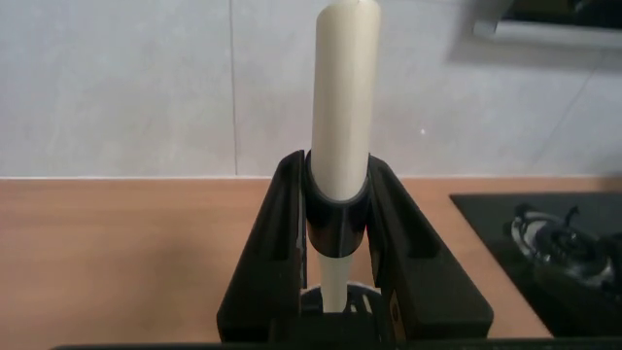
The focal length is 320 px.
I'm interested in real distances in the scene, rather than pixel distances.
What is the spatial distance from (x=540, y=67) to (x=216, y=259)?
712 mm

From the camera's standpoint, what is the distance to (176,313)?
1.513ft

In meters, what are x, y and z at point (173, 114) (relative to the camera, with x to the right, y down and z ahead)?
(-0.290, -0.140, 0.670)

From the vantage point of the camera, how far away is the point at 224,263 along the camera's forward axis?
54.2 centimetres

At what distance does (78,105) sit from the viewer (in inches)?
24.67

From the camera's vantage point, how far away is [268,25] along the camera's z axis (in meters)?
0.564

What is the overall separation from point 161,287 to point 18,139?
0.483m

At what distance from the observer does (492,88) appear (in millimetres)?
623

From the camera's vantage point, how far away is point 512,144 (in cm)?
68.3

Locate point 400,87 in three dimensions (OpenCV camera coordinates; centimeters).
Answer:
(18.0, -18.2, 62.4)

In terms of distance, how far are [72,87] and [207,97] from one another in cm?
25.3

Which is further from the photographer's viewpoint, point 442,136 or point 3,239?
point 442,136

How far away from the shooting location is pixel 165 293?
485 millimetres

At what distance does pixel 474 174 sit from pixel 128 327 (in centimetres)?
77.0

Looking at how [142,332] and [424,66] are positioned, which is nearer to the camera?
[142,332]

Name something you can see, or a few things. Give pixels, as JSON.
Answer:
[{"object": "burner", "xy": [554, 254]}, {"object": "cream-handled utensil", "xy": [342, 97]}]

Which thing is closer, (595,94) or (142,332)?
(142,332)

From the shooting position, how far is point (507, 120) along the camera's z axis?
0.661m
